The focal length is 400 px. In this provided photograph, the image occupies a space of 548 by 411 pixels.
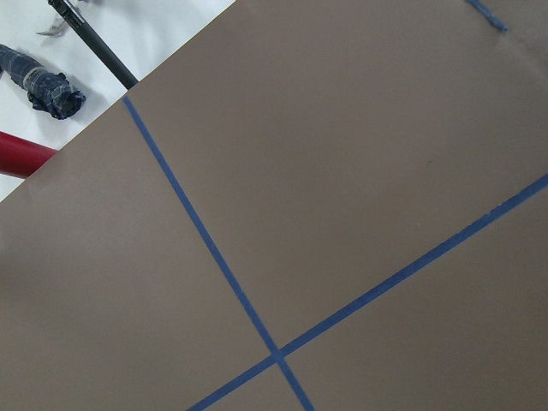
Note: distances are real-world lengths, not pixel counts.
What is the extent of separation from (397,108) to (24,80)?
635 mm

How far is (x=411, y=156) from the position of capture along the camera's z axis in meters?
0.428

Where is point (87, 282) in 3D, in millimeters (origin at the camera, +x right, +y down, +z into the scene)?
(-248, 99, 529)

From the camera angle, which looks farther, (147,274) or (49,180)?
(49,180)

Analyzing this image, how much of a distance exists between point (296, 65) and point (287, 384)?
368 mm

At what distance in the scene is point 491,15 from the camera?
42.4 cm

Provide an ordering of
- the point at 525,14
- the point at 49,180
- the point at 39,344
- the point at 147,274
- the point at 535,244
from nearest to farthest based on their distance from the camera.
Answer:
1. the point at 535,244
2. the point at 525,14
3. the point at 147,274
4. the point at 39,344
5. the point at 49,180

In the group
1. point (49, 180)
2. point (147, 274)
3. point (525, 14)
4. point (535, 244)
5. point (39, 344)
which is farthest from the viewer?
point (49, 180)

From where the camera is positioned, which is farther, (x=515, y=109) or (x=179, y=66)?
(x=179, y=66)

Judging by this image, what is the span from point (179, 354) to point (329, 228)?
0.766 ft

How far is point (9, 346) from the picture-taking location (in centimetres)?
55.3

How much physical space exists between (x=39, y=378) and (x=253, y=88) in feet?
1.560

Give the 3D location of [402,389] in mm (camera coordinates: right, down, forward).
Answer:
(128, 182, 399)

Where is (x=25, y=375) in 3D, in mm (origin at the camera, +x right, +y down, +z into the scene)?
(-339, 228, 539)

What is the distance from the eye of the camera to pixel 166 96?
533 millimetres

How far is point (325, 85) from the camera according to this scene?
46.8cm

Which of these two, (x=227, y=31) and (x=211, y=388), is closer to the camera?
(x=211, y=388)

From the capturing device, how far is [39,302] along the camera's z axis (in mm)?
548

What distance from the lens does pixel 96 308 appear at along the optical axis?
519 mm

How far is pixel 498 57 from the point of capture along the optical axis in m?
0.416

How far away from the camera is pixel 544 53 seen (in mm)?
404

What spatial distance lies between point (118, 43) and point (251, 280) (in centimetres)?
50.7

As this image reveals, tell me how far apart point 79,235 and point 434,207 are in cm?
45.3
